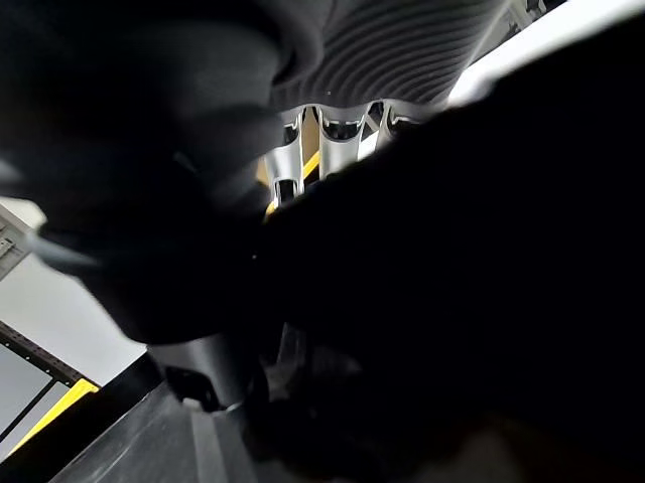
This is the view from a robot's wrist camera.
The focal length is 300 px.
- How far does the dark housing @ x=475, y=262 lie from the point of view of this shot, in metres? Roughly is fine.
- It's roughly 0.07 metres from the lens.
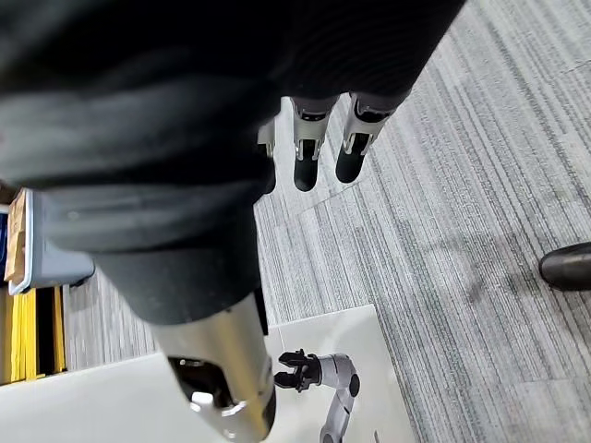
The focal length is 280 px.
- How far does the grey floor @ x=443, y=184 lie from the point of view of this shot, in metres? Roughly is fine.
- It's roughly 0.54 metres from the lens.
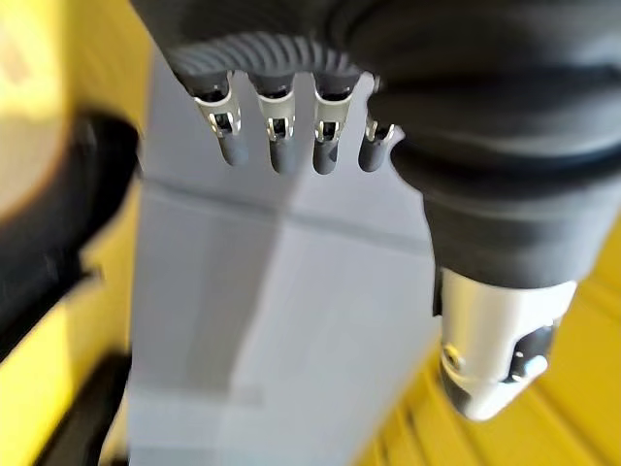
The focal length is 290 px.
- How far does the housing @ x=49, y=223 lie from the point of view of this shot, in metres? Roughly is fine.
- It's roughly 0.21 metres from the lens.
